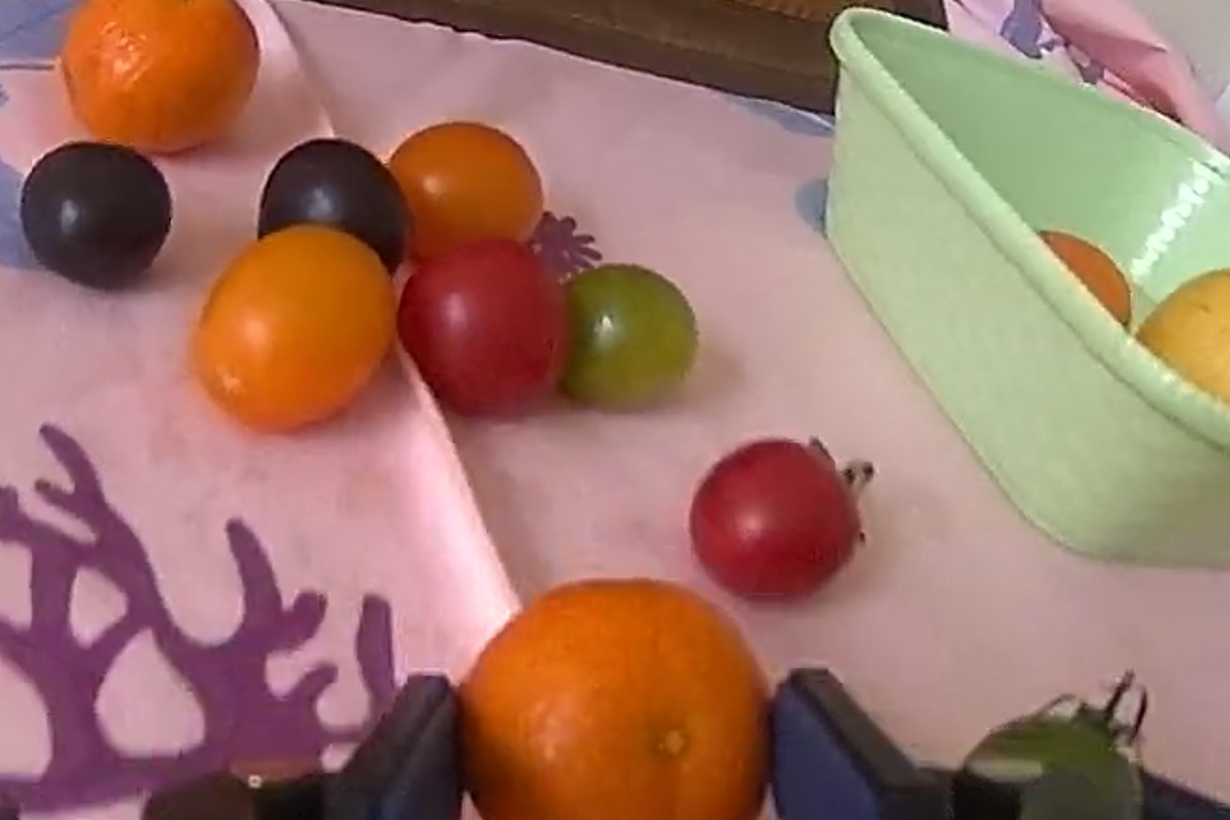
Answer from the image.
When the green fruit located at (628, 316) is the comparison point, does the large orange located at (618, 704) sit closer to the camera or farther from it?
closer
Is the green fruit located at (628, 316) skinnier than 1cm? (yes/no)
no
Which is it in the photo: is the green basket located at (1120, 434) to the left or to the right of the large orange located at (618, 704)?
right
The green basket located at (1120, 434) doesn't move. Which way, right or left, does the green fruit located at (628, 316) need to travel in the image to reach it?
right
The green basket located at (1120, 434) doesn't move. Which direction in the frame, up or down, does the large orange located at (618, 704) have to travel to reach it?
up
